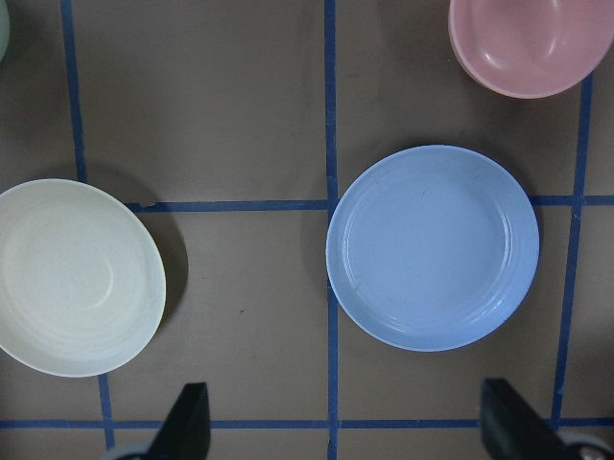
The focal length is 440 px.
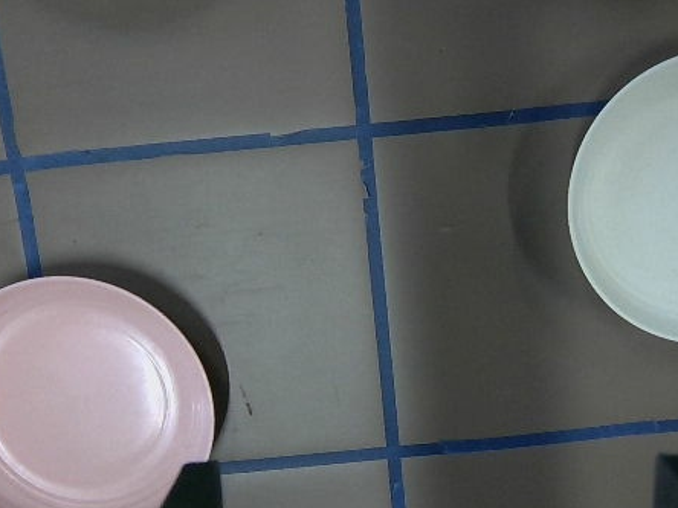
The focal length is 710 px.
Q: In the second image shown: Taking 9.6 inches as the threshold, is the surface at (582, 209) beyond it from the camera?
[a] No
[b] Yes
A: [b] Yes
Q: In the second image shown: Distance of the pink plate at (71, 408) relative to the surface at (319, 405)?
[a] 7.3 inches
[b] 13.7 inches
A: [a] 7.3 inches
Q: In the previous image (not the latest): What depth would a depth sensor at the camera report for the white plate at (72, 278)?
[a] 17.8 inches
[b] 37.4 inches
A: [a] 17.8 inches
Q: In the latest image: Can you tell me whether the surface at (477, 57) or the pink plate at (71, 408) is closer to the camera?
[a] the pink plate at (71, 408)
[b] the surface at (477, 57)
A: [b] the surface at (477, 57)
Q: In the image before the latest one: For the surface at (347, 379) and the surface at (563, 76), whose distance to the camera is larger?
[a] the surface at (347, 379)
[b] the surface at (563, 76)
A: [a] the surface at (347, 379)
